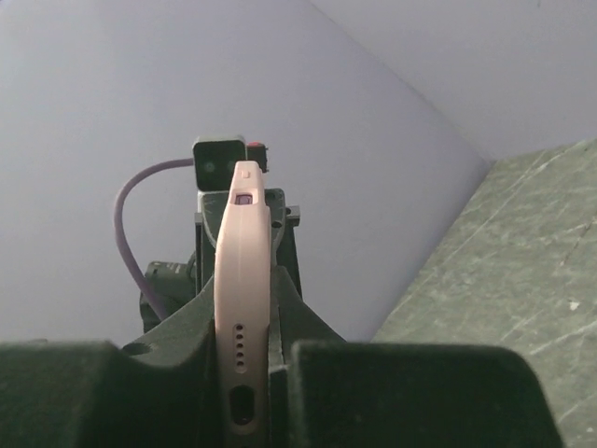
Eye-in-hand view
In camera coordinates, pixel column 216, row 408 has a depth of 82 millimeters.
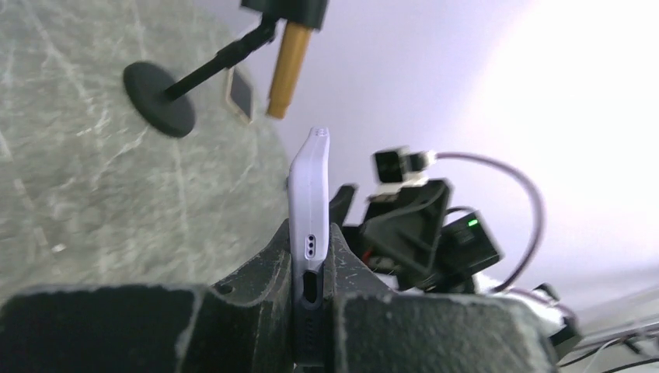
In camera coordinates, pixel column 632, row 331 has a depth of 687 millimeters.
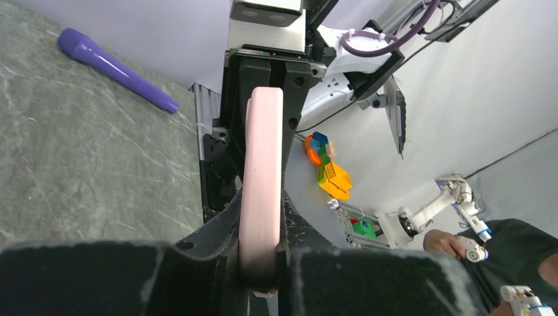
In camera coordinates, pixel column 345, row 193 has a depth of 989 millimeters.
